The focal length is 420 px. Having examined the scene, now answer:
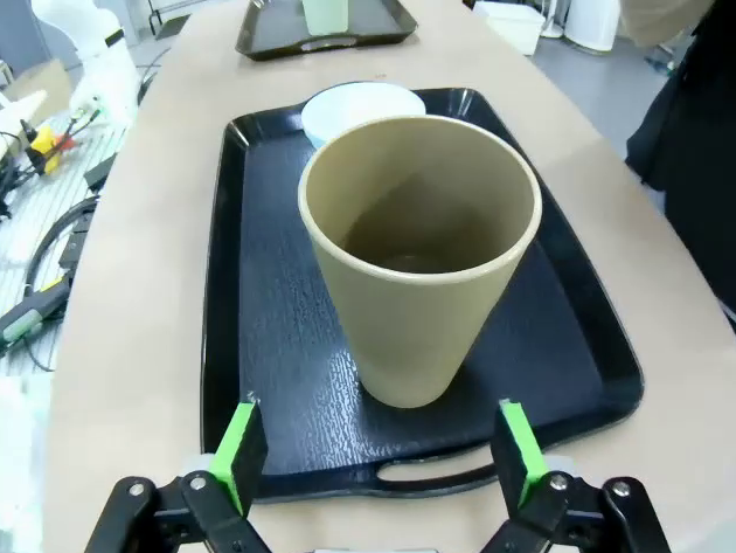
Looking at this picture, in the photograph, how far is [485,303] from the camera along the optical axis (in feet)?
0.486

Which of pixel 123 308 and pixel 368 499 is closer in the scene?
pixel 368 499

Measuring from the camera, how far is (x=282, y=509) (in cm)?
22.7

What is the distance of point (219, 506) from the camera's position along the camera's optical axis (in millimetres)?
84

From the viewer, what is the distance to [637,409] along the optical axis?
0.813ft

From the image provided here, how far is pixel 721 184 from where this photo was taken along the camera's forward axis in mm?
287

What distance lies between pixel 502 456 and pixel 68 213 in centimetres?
76.3

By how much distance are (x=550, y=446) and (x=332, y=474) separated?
0.130m

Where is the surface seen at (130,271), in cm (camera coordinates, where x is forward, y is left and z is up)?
(34.8, 21.8, 0.6)

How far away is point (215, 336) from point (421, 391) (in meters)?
0.145

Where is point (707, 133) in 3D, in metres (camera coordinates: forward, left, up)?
(0.291, -0.318, 0.137)

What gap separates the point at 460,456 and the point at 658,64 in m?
3.683

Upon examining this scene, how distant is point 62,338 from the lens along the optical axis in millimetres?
308

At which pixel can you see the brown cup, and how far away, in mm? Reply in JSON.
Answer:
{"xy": [421, 256], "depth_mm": 237}

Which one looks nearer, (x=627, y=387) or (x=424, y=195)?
(x=424, y=195)

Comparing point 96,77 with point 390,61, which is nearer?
point 390,61

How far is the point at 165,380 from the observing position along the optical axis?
0.284 meters

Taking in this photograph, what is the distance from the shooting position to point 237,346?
0.291 metres
